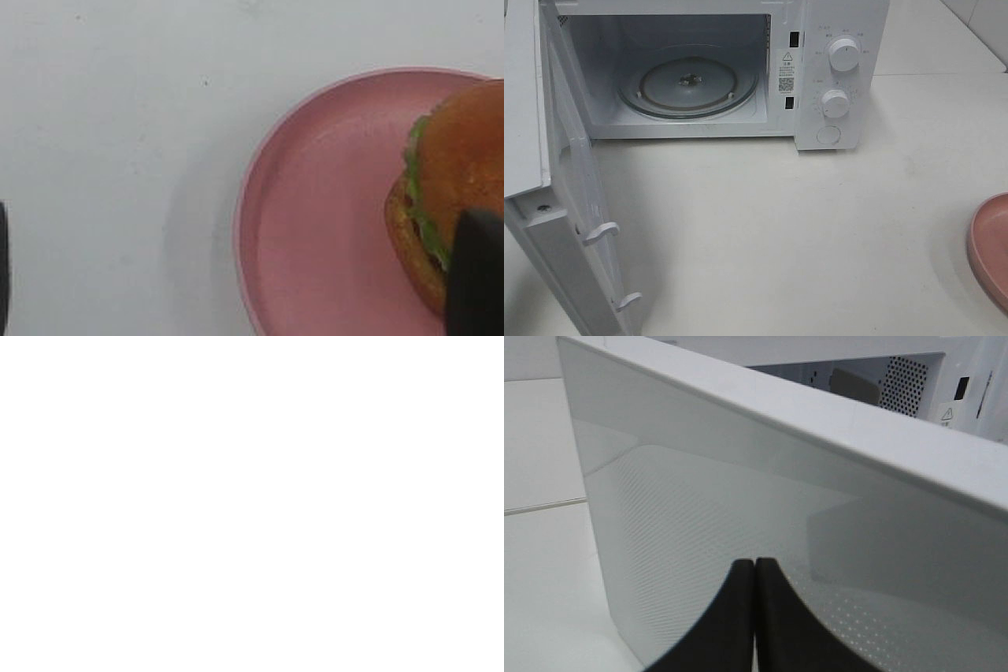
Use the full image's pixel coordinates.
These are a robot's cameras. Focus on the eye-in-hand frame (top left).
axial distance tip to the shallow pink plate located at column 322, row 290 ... 198 millimeters
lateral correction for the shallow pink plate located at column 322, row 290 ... Right
